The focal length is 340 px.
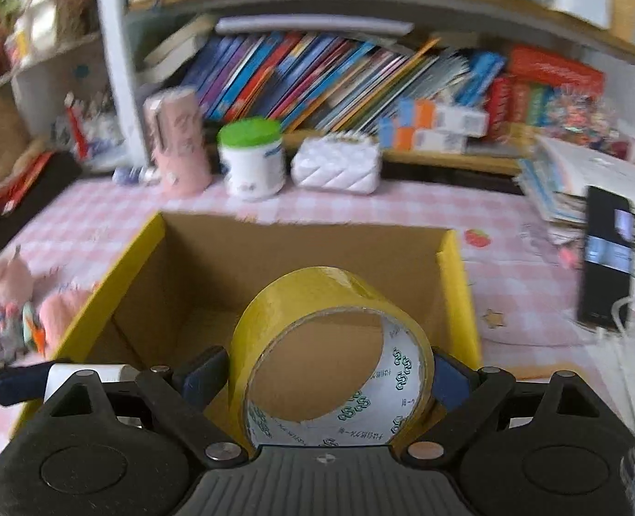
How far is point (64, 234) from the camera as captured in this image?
466mm

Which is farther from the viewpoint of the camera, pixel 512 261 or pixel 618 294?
pixel 512 261

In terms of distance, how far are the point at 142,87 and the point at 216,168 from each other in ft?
0.717

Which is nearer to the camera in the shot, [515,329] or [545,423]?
[545,423]

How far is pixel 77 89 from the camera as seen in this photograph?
750 millimetres

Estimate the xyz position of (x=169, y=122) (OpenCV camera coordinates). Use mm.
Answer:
(-215, -198, 443)

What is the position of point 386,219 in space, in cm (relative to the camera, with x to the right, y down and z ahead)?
(9.3, -5.2, 46.1)

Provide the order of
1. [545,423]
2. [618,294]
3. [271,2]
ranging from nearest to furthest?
[545,423]
[618,294]
[271,2]

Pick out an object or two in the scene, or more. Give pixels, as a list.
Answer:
- yellow adhesive tape roll [331,331]

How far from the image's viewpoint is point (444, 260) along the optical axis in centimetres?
23.7

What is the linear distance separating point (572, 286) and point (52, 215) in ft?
2.838

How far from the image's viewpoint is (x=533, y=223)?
1.494 ft

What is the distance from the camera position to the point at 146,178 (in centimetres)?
55.6

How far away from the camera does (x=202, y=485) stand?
45 millimetres

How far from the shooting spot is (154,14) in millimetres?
480

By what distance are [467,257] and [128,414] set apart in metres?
0.401

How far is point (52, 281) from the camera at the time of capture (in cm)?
38.0

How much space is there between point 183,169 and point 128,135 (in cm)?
17.7
